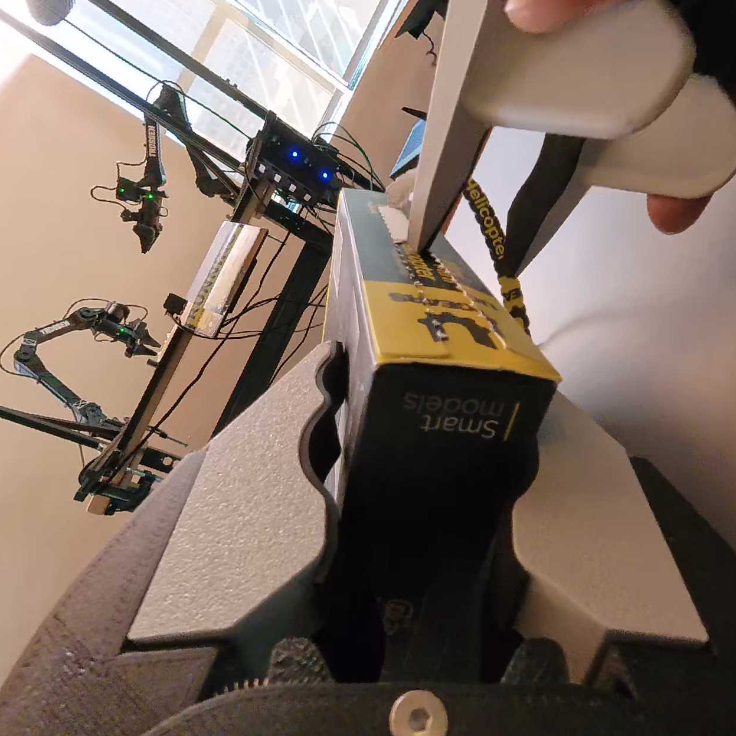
camera-to-spot at (94, 120) distance (metres): 2.3
the spot at (294, 248) range from camera (metres): 2.5
measured depth of the spot at (121, 382) (metres): 2.3
farther from camera (the spot at (372, 22) vs the spot at (550, 45)): spot at (372, 22)
